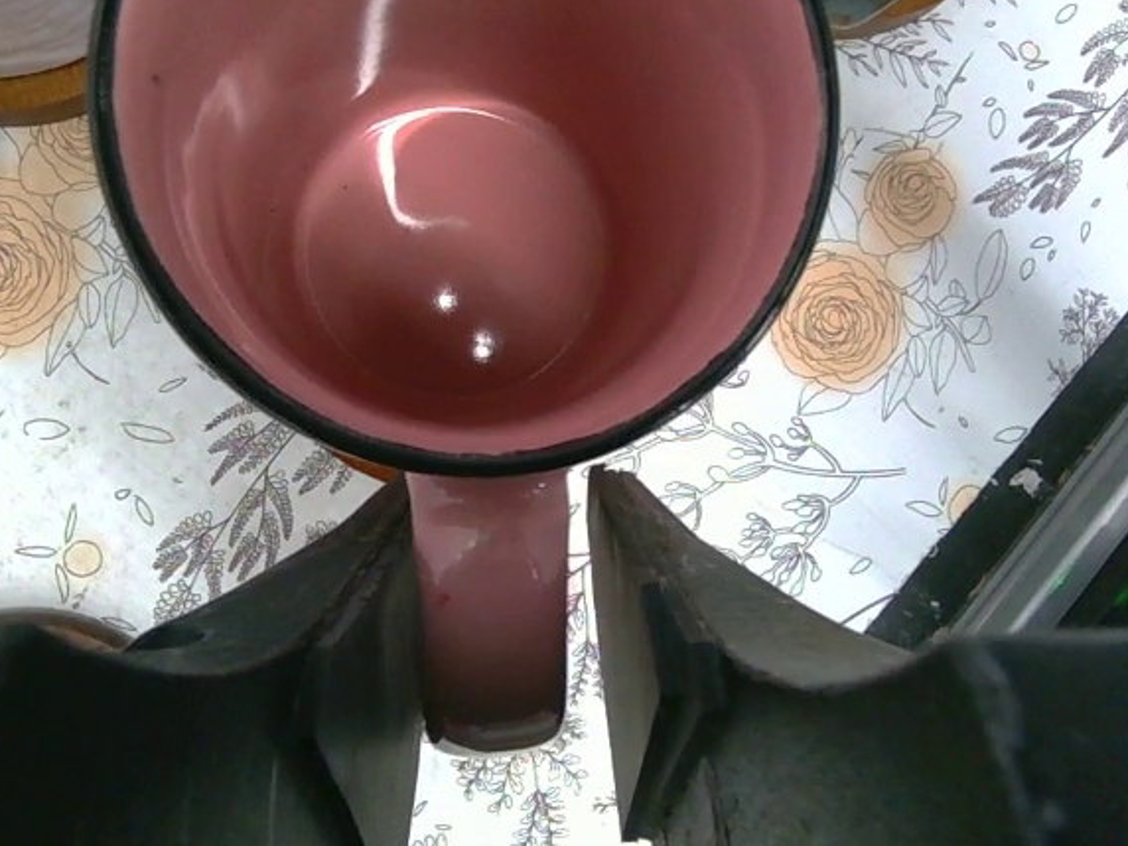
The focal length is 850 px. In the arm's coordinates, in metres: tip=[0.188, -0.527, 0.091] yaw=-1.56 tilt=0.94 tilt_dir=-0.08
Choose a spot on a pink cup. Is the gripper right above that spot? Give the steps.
Pink cup: pixel (466, 176)
Where the gripper would land: (514, 488)
Offset right in the picture ≈ -0.009 m
Offset up in the picture ≈ 0.050 m
Picture right, in the arm's axes = (cos(yaw), sin(yaw)) = (cos(-1.56), sin(-1.56)) = (0.011, -1.000)
Picture up, in the arm's axes = (-sin(yaw), cos(yaw)) = (1.000, 0.011)
Move = offset right * picture right + offset up * picture up = -0.009 * (0.011, -1.000) + 0.050 * (1.000, 0.011) = (0.050, 0.010) m
Goal = tip + move = (0.188, -0.527) + (0.050, 0.010) = (0.238, -0.517) m
Length of the move = sqrt(0.050^2 + 0.010^2) = 0.051 m
Lined up (within 0.02 m)? 0.051 >= 0.02, so no
